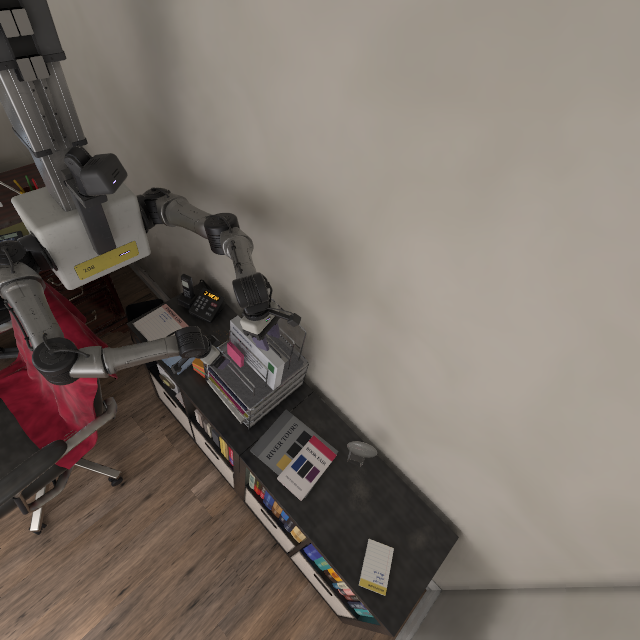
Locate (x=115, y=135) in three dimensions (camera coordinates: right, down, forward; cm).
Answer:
(-91.7, -82.7, 177.1)

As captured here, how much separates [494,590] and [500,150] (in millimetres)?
1584

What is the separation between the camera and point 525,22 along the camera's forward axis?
0.55 metres

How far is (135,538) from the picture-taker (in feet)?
6.15

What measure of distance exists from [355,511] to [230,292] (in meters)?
1.04

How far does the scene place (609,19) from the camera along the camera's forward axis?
1.595 ft

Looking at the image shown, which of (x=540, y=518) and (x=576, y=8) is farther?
(x=540, y=518)

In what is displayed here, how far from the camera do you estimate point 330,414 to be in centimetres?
159.9

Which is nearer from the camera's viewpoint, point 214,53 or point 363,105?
point 363,105

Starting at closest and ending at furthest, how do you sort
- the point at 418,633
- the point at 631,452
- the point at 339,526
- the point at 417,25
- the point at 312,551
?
the point at 417,25 → the point at 631,452 → the point at 339,526 → the point at 312,551 → the point at 418,633

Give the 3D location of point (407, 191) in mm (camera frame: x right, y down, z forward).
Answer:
(183, -269, 828)

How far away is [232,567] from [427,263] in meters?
1.76

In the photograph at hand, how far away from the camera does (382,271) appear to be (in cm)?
101.0

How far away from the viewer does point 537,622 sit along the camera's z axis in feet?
3.79

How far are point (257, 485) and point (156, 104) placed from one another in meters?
1.47

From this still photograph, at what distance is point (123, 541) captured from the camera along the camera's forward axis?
73.22 inches

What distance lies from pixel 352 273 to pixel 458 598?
59.74 inches

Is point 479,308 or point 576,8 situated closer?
point 576,8

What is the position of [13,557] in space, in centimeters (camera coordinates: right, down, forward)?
(-136.4, 105.7, 175.9)

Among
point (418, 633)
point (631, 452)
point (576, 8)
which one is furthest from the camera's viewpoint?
point (418, 633)

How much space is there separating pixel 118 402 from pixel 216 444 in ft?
2.56

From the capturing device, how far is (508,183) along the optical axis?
674 millimetres

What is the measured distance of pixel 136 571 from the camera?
180.4 centimetres
